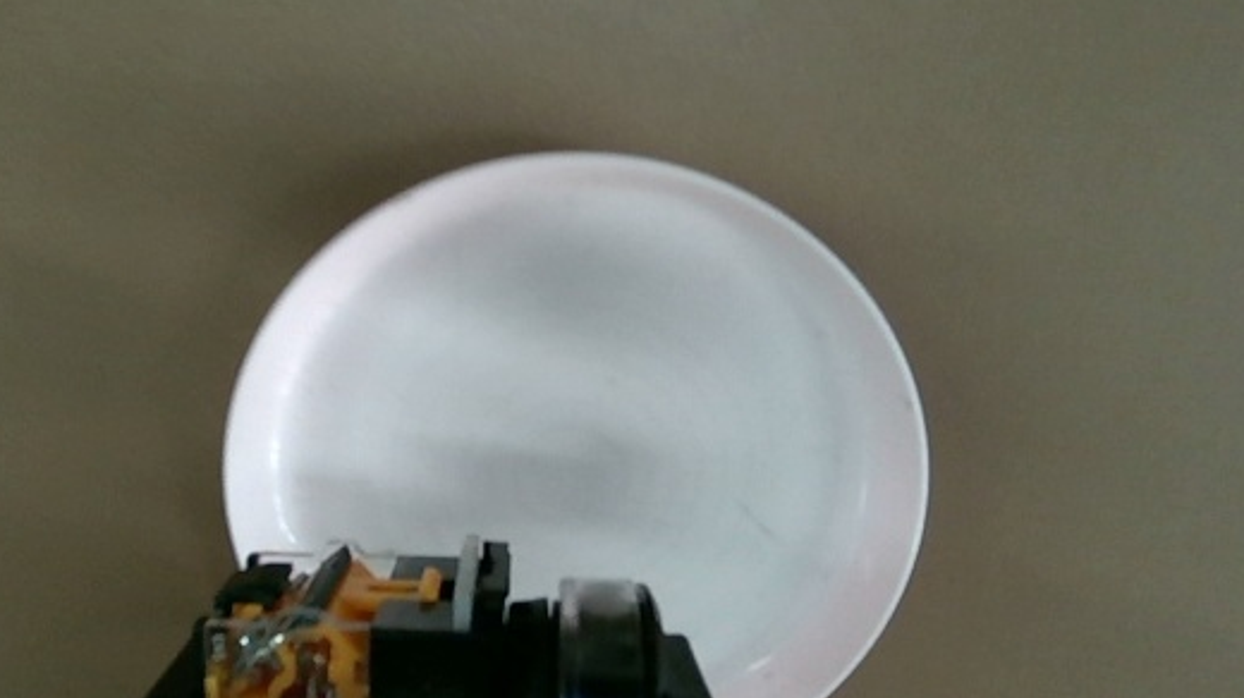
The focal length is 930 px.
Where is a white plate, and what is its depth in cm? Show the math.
Pixel: (601, 364)
Endpoints: (281, 298), (922, 522)
Size in pixels = sqrt((922 - 281)^2 + (522 - 298)^2) = 679 px
True size ≈ 17.6 cm
Depth = focal length * true size / size in pixels = 930 * 17.6 / 679 = 24.1 cm
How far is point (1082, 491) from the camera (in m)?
0.260
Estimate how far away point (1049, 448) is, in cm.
25.6
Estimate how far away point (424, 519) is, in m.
0.267
